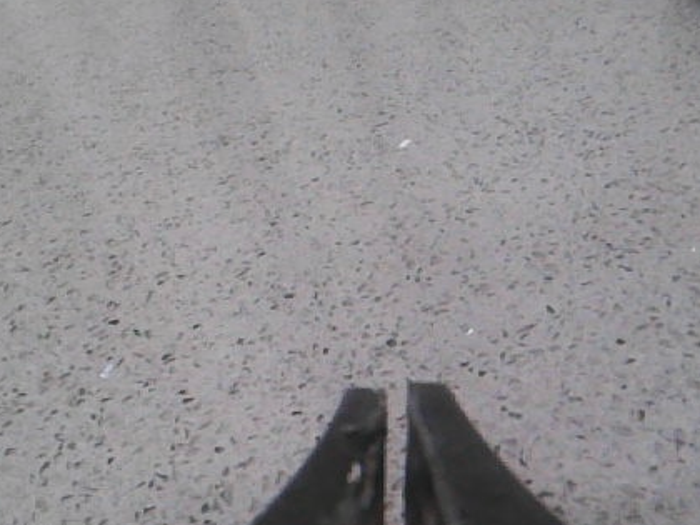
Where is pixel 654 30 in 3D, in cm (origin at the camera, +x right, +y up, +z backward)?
(11.6, 8.8, -30.9)

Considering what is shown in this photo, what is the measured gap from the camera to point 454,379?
0.600 ft

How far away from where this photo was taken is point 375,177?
258mm

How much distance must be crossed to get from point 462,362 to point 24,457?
100 mm

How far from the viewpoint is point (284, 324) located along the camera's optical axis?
8.20 inches

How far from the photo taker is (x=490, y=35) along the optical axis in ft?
1.091

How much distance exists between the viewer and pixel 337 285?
21.8 centimetres

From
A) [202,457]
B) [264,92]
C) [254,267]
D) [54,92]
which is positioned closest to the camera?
[202,457]

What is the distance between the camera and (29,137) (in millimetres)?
325

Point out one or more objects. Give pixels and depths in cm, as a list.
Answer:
- grey table (190, 219): 25.7 cm

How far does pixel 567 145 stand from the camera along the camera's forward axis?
0.831 feet

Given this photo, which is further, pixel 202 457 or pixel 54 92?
pixel 54 92

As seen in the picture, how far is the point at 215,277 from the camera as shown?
230 mm

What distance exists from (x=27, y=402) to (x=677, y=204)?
17.4cm

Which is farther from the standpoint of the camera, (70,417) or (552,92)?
(552,92)

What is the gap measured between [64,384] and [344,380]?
0.070 m

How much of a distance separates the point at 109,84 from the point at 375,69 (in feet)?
0.383

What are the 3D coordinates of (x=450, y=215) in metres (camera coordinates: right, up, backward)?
(0.029, 0.013, -0.234)
